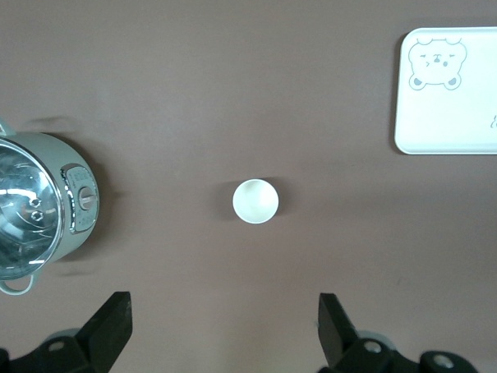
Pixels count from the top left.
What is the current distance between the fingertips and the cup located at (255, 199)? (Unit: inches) 15.3 inches, roughly.
